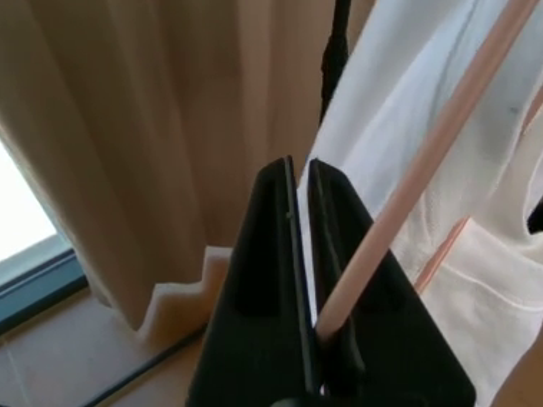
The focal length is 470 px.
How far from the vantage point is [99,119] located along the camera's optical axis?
81.1 cm

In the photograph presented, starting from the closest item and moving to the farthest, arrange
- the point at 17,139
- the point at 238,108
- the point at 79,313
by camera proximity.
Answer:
the point at 17,139, the point at 238,108, the point at 79,313

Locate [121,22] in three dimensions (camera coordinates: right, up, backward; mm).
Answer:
(-223, 269, -687)

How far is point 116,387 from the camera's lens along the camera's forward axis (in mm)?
1153

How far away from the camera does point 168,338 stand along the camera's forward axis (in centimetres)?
123.6

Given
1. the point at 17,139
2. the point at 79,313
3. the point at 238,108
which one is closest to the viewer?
the point at 17,139

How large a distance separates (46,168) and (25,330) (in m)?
0.69

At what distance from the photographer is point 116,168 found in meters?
0.91

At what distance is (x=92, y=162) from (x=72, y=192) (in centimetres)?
6.6

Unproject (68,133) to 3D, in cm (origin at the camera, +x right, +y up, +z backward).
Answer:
(-34.4, 11.8, -78.5)

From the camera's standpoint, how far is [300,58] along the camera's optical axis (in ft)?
3.02

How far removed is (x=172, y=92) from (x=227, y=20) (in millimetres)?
178

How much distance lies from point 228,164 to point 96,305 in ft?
1.92

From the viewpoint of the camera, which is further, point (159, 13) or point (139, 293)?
point (139, 293)

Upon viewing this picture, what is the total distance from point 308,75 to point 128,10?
39.7 cm

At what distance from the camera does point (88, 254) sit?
941 mm

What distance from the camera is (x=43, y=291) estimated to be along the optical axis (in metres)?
1.27

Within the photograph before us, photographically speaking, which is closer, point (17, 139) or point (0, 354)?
point (17, 139)

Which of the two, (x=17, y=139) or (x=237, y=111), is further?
(x=237, y=111)

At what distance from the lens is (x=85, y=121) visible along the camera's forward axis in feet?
2.66

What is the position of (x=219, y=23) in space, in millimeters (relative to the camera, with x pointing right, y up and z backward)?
(-87, 303, -784)

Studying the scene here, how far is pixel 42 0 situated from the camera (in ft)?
2.10

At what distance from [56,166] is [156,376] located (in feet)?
2.07
